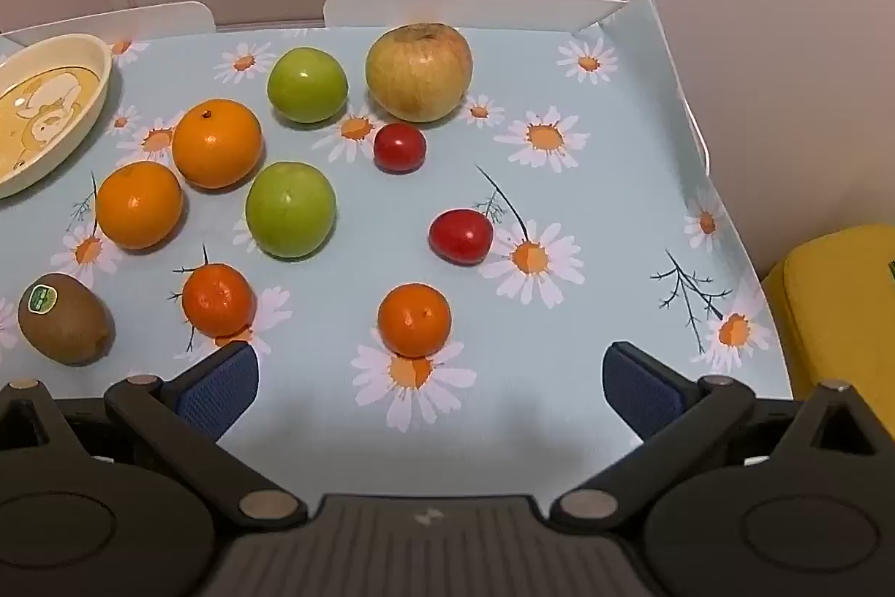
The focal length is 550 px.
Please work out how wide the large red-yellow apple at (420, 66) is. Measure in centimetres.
About 7.0 centimetres, judging by the image.

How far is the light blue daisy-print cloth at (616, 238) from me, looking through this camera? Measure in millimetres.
It's roughly 327 millimetres from the lens.

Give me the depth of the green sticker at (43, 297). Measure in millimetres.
Approximately 254 millimetres.

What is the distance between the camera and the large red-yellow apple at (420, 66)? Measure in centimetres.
34.2 centimetres.

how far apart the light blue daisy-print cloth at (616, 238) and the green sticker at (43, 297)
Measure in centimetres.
roughly 34.7 centimetres

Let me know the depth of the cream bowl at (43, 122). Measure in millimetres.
About 393 millimetres from the camera.

